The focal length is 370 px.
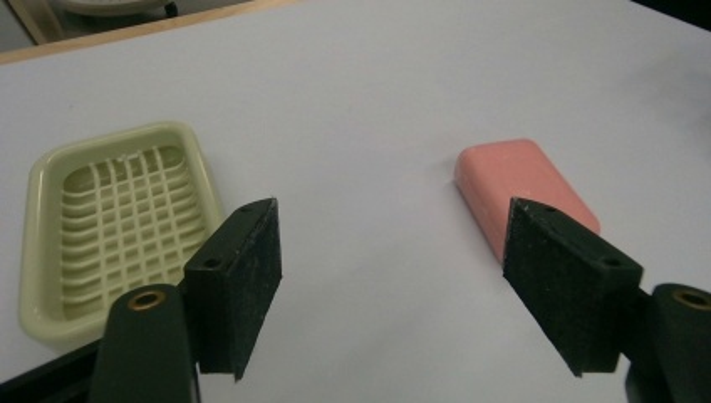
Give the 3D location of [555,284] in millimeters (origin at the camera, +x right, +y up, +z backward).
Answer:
(43, -18, -78)

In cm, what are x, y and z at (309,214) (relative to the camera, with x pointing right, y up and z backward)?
(-2.8, -0.7, -22.3)

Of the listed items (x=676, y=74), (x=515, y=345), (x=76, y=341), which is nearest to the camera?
(x=76, y=341)

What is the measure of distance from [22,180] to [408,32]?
13.43 inches

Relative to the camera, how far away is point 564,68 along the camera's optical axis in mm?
341

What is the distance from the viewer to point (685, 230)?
0.737 ft

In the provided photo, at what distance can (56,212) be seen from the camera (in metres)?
0.189

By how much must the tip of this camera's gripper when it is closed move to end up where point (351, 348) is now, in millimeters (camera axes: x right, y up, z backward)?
(-12, -62, -59)

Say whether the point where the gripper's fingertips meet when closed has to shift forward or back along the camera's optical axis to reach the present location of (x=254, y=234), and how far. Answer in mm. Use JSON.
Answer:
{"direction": "back", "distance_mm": 33}

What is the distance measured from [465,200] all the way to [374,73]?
0.154 meters

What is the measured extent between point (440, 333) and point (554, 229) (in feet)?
0.373

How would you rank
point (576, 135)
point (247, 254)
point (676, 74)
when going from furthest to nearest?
point (676, 74), point (576, 135), point (247, 254)

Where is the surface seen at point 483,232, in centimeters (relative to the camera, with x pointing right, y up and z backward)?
(7.4, -1.8, -21.0)

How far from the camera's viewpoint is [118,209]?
0.199 meters

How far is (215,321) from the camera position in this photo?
0.068 meters

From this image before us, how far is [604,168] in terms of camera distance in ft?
0.845

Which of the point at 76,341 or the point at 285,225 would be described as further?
the point at 285,225

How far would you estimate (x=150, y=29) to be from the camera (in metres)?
0.361

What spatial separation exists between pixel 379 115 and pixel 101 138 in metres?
0.186

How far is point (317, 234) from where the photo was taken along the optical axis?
8.40 inches

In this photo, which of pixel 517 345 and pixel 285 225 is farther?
pixel 285 225

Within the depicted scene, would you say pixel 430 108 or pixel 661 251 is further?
pixel 430 108

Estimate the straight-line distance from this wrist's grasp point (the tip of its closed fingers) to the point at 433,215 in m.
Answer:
0.118

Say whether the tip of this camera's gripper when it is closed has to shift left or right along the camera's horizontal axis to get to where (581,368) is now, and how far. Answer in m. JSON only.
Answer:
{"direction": "right", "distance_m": 0.035}

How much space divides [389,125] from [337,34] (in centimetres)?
14.5

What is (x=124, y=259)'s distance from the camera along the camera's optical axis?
0.592ft

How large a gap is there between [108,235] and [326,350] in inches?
5.09
